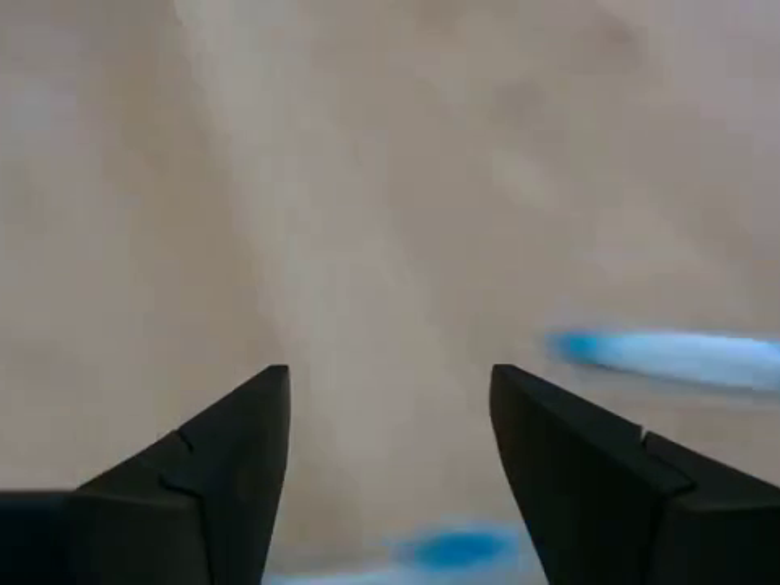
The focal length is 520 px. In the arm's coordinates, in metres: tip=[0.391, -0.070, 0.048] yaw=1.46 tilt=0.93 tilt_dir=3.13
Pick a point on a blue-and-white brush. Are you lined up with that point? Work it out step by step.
Blue-and-white brush: at (704, 359)
Going straight down, the gripper lands at: (397, 446)
Gap right in the picture ≈ 0.090 m
Gap up in the picture ≈ 0.022 m
Picture right, in the arm's axes = (cos(yaw), sin(yaw)) = (cos(1.46), sin(1.46)) = (0.111, 0.994)
Picture up, in the arm's axes = (-sin(yaw), cos(yaw)) = (-0.994, 0.111)
Move = gap right × picture right + gap up × picture up = 0.090 × (0.111, 0.994) + 0.022 × (-0.994, 0.111) = (-0.012, 0.092) m
Target = tip + move = (0.391, -0.070) + (-0.012, 0.092) = (0.379, 0.022) m
Length of the move = √((-0.012)² + 0.092²) = 0.093 m
Lined up (within 0.02 m)? 0.093 ≥ 0.02, so no
